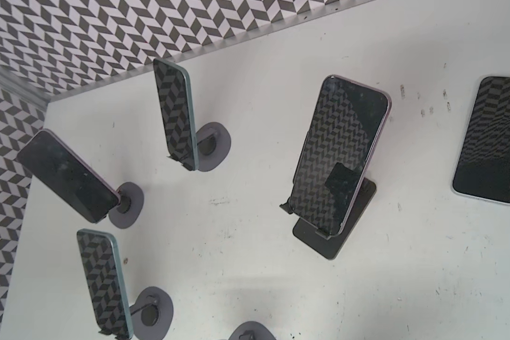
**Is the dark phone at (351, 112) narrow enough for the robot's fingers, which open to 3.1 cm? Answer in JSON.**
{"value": false}

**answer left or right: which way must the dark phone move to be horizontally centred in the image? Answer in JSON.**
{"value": "left"}

